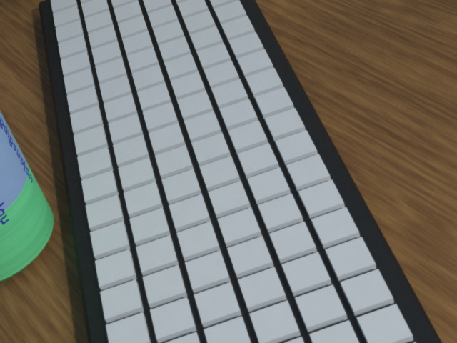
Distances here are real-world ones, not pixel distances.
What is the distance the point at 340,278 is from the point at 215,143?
109 millimetres

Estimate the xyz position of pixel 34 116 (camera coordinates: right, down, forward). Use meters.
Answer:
(-0.113, -0.032, 0.513)

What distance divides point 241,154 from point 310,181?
4.1cm

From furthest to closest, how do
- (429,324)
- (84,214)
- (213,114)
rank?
(213,114), (84,214), (429,324)

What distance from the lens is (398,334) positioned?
32.5 cm

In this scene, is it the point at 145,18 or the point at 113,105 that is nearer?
the point at 113,105

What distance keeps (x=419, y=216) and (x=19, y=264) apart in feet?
0.603

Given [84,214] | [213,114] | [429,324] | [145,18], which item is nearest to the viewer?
[429,324]

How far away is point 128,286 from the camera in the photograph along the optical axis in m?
0.373

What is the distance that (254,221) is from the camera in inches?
15.13

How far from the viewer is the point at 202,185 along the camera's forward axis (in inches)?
16.30

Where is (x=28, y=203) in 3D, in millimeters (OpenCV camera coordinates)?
(-92, 15, 406)

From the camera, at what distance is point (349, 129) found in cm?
44.0

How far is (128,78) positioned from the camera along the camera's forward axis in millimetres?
494

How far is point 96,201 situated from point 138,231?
0.111 ft

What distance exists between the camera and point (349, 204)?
38.3 centimetres

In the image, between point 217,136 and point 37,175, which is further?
point 37,175

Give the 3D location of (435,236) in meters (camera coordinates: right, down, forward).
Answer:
(0.089, 0.028, 0.377)

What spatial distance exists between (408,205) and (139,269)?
0.122 meters

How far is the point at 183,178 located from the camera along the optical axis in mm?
416

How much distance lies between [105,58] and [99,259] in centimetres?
15.5

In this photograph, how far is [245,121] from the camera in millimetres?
438

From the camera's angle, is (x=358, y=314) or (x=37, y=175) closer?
(x=358, y=314)
